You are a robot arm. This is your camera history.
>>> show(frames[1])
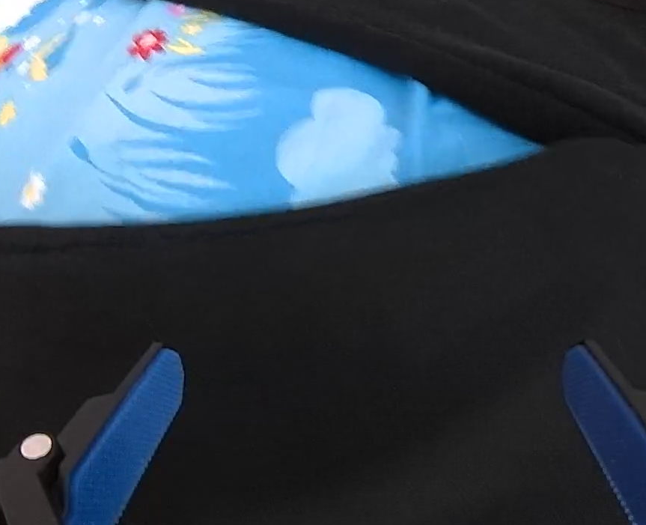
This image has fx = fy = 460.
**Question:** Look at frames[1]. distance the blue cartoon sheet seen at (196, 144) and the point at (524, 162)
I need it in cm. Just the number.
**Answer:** 16.7

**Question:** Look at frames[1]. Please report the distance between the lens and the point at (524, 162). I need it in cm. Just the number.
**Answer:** 18.9

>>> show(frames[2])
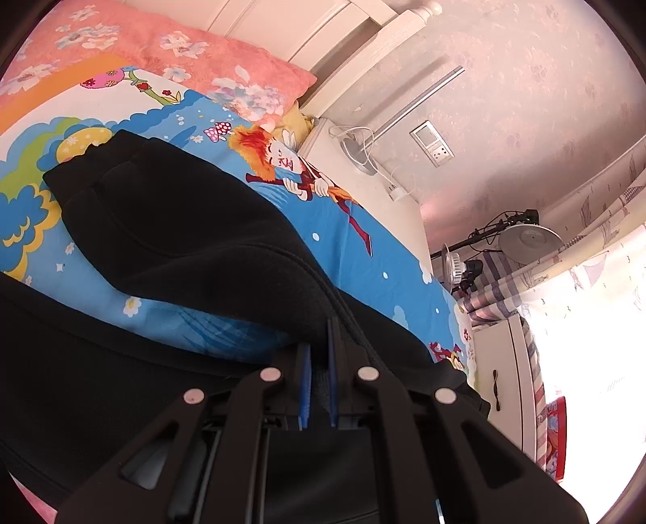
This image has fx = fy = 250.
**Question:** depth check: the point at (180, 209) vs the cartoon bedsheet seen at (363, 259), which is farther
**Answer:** cartoon bedsheet seen at (363, 259)

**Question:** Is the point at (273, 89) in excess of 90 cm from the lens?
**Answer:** no

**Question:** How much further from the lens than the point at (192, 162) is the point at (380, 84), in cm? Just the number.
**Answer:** 43.2

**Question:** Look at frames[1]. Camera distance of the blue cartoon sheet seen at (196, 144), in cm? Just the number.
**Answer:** 23.8

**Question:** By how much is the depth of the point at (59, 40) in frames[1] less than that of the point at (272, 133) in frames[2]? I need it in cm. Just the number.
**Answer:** 17.6

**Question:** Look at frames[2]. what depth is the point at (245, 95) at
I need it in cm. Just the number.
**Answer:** 40.1

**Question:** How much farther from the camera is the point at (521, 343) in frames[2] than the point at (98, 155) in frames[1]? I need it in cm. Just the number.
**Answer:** 28.9

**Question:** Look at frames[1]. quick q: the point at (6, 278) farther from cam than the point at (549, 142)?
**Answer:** no

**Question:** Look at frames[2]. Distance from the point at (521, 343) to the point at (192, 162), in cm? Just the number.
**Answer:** 83.8

